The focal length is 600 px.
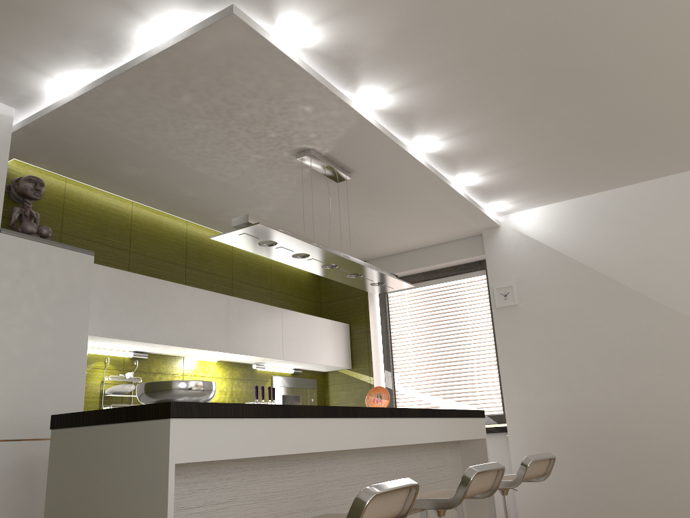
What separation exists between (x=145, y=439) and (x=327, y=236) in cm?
331

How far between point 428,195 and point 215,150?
5.36 ft

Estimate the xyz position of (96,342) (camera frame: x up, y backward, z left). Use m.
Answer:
(-0.51, -3.66, 1.52)

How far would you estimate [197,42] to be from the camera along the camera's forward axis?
8.52 feet

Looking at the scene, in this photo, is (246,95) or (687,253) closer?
(246,95)

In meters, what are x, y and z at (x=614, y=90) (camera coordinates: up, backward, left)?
(0.93, -3.31, -1.49)

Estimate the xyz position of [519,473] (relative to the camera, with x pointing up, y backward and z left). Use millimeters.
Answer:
(-1079, -3005, -876)

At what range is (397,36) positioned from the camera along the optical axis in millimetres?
2768

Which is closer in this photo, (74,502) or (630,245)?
(74,502)

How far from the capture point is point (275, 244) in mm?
3162

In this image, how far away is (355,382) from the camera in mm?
5704

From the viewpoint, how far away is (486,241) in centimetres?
518

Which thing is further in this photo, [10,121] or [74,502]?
[10,121]

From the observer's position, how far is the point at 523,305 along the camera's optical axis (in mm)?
4886

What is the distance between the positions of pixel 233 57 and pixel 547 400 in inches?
136

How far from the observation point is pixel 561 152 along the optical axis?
4.03 meters

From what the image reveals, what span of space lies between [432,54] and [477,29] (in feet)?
0.82

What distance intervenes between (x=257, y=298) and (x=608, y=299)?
2.88 metres

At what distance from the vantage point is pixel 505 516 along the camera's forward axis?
3.19 meters

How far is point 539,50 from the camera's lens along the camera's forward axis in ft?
9.61

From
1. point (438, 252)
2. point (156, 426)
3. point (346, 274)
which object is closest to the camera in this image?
point (156, 426)

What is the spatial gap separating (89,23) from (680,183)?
13.4 feet

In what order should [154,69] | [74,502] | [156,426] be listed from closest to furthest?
[156,426]
[74,502]
[154,69]
